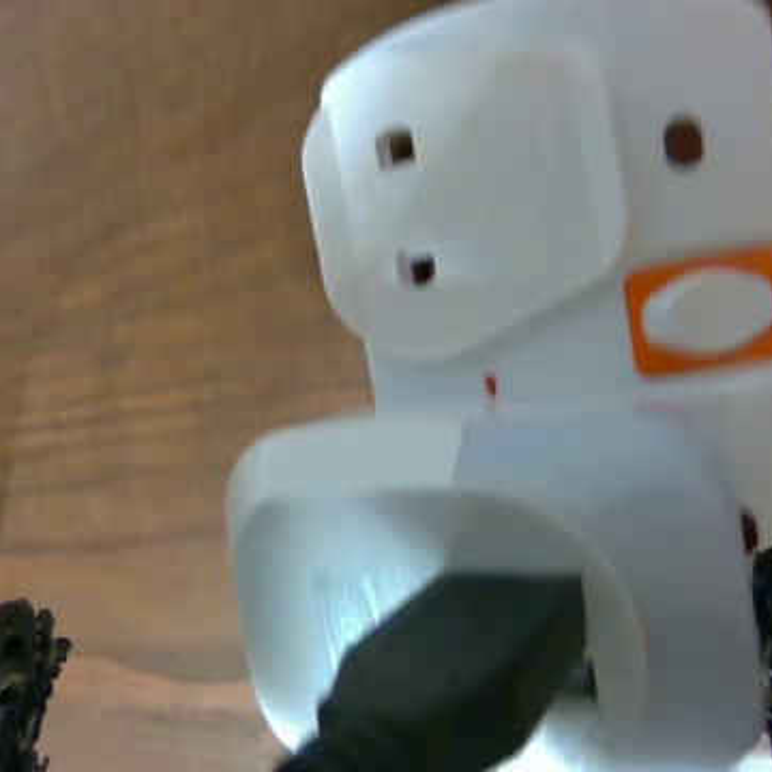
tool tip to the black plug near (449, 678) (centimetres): 4
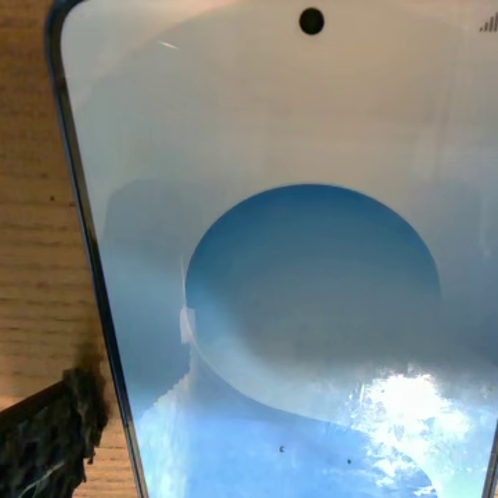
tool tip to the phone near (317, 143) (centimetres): 6
